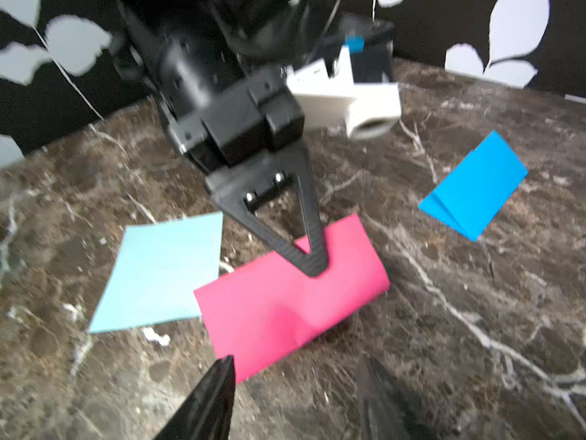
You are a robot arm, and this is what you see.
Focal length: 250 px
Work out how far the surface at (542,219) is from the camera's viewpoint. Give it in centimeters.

around 24.1 cm

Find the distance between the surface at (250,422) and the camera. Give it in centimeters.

around 17.3 cm

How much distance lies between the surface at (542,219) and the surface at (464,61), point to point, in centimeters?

around 33.2 cm

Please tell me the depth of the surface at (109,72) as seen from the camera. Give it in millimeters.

around 512 mm

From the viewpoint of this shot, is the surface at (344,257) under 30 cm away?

yes

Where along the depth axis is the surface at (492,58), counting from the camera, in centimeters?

around 41.2 cm

